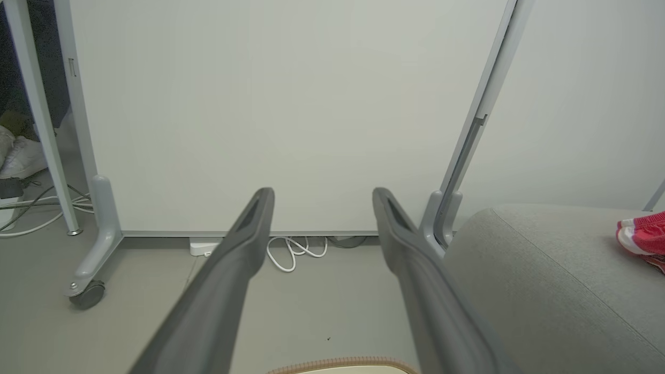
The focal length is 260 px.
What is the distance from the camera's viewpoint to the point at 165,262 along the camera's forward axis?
0.72 meters

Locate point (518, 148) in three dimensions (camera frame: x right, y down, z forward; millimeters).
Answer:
(599, -124, 828)

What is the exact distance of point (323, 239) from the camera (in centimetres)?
92.2

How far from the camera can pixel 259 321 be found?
2.025 feet

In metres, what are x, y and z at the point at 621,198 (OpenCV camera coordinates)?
(1.232, 0.051, 1.057)

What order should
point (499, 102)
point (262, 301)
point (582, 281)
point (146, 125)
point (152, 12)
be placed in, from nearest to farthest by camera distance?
1. point (582, 281)
2. point (152, 12)
3. point (146, 125)
4. point (262, 301)
5. point (499, 102)

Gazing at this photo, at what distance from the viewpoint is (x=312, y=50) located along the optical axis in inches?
22.86

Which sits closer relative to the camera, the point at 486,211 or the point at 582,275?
the point at 582,275

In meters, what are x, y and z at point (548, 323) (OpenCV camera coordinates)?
(0.339, 0.215, 0.405)

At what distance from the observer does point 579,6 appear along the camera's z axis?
2.079 ft

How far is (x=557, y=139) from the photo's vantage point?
33.01 inches

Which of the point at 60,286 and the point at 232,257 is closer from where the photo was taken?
the point at 232,257

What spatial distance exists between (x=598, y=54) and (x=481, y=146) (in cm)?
42.1

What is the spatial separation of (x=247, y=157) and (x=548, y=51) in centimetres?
86.5

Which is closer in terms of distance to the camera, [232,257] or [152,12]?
[232,257]

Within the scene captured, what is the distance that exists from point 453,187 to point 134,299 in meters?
0.94

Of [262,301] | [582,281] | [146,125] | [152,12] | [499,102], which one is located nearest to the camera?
[582,281]

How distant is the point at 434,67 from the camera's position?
656 millimetres

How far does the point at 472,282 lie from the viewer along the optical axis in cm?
56.6

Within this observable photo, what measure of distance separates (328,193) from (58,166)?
0.75m

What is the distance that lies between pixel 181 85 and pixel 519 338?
823 mm

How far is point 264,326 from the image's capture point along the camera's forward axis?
0.61m

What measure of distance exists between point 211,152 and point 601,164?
1335 mm
